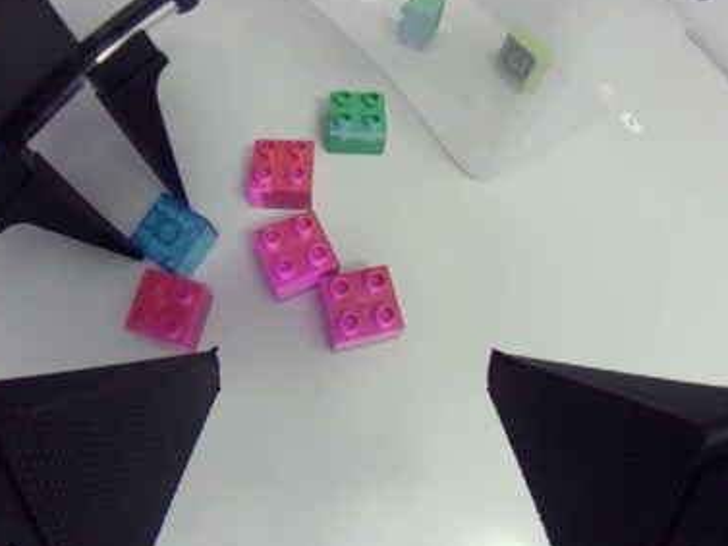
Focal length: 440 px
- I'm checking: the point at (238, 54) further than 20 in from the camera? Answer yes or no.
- No.
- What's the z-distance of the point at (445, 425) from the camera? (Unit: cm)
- Looks like 19.7 cm.
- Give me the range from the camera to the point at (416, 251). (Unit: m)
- 0.227 m.
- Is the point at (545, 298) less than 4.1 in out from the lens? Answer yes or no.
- No.
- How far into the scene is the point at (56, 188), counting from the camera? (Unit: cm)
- Approximately 15.2 cm.
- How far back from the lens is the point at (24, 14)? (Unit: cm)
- I'd say 8.1 cm.
